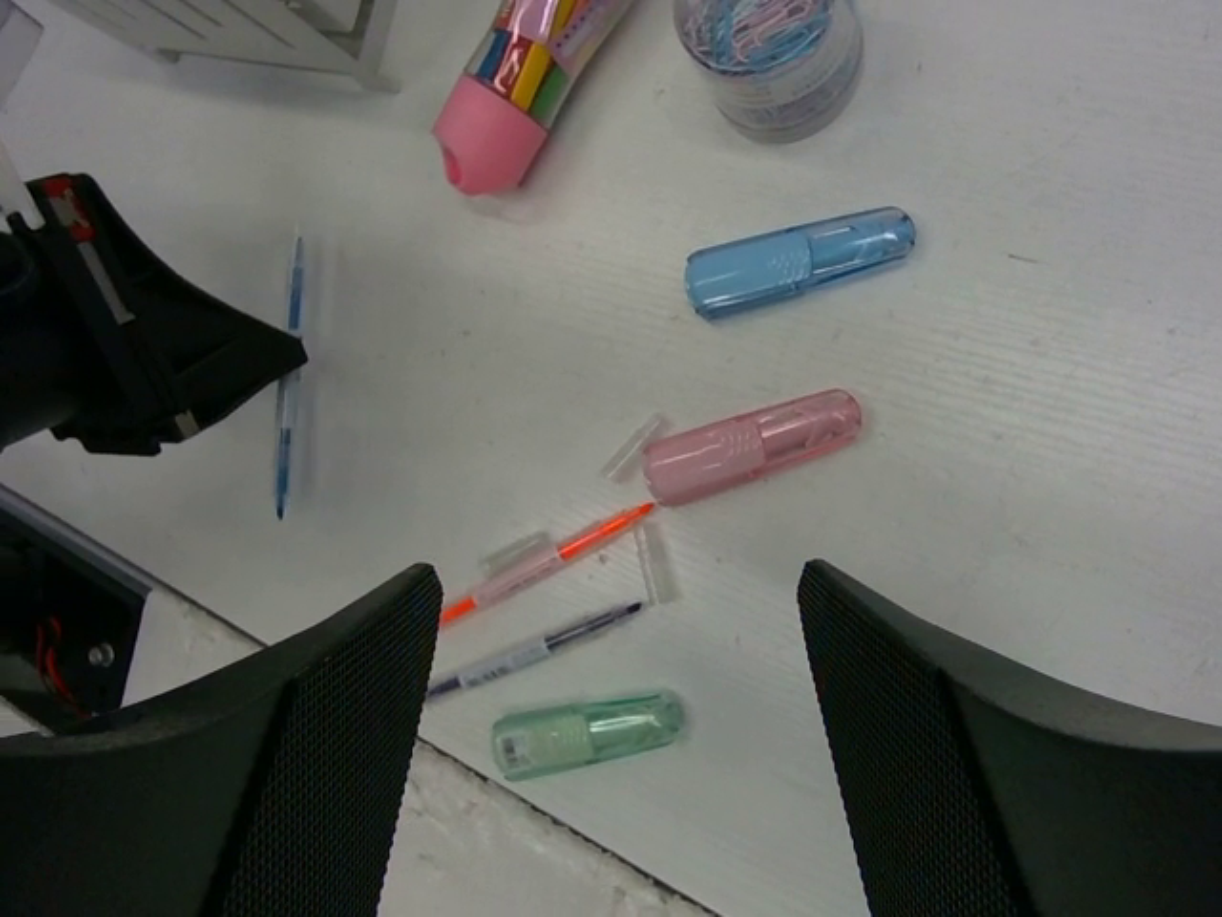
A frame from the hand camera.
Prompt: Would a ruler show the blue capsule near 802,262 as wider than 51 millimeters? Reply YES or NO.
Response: NO

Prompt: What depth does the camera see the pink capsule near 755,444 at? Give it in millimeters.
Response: about 282 millimeters

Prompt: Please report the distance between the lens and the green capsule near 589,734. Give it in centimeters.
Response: about 30.7 centimeters

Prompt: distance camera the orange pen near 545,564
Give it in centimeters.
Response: about 32.1 centimeters

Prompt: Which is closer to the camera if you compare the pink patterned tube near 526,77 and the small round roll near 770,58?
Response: the small round roll

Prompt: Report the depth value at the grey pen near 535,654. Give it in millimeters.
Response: about 322 millimeters

